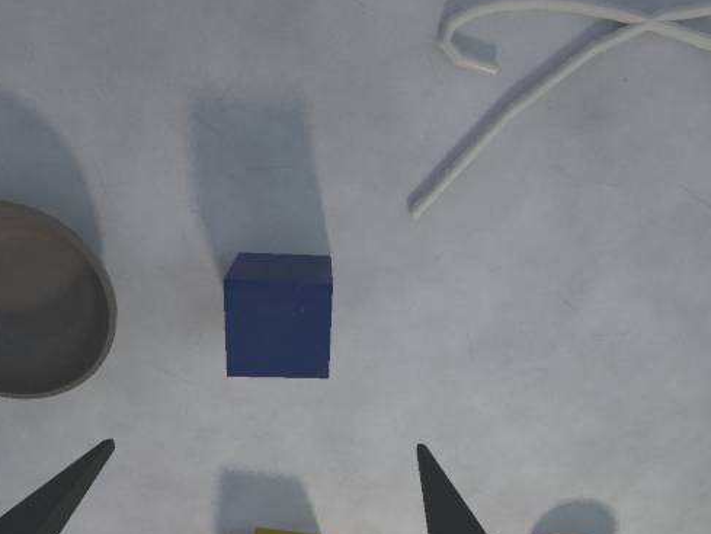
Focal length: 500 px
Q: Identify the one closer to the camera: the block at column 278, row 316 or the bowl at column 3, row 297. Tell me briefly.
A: The nearer one is the block.
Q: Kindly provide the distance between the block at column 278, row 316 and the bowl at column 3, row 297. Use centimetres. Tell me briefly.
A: Around 15.2 cm, point to point.
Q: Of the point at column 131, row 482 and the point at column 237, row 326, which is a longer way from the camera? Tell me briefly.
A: The point at column 131, row 482 is further away.
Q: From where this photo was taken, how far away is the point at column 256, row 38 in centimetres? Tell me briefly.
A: 23.7 cm.
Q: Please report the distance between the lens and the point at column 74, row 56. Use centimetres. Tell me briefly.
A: Roughly 23.4 cm from the viewpoint.
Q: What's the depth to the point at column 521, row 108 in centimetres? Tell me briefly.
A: Around 24.8 cm.
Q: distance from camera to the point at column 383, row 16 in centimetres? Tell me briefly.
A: Estimated at 23.9 cm.
